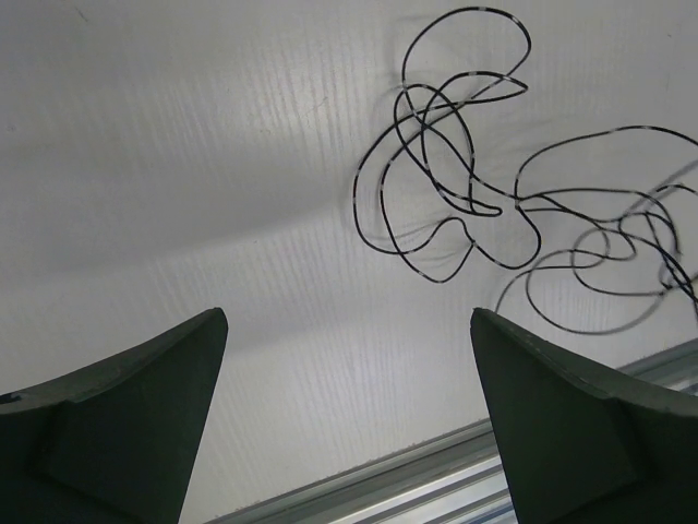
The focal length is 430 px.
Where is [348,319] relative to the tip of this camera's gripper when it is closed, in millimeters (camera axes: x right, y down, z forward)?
(7, 8, 83)

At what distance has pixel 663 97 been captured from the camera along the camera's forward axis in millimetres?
235

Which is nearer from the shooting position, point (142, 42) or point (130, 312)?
point (142, 42)

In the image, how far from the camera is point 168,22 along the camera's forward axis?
0.161m

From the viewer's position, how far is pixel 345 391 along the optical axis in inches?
9.86

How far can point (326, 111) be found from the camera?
0.189 meters

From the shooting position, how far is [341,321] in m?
0.232

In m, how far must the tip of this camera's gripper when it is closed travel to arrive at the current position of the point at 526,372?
0.068

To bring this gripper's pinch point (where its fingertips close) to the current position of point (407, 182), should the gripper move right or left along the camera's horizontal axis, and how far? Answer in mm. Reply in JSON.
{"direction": "right", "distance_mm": 36}

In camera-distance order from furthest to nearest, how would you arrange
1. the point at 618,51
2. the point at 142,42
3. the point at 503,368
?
1. the point at 618,51
2. the point at 142,42
3. the point at 503,368

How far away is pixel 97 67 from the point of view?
0.161 meters

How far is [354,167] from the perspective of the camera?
202 millimetres

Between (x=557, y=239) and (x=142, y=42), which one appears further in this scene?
(x=557, y=239)

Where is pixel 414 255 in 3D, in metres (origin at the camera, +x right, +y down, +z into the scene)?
(0.041, -0.009, 0.229)

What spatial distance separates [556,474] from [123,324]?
0.608 ft

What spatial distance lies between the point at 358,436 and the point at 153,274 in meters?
0.158

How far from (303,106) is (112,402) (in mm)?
145

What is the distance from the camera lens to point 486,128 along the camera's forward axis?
0.213 m

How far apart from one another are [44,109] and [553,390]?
19.2 centimetres

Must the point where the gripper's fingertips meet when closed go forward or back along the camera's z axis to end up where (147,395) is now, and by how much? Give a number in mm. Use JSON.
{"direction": "back", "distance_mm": 55}

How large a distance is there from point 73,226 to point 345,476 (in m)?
0.215

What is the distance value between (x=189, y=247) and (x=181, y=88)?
6.7cm

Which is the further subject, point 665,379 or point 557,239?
point 665,379

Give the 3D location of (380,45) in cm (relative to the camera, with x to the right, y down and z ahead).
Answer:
(1.9, -10.0, 18.4)

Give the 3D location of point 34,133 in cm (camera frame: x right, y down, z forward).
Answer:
(-11.5, -5.3, 16.3)

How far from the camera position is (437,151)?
0.210 m

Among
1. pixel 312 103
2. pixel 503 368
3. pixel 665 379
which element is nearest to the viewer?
pixel 503 368
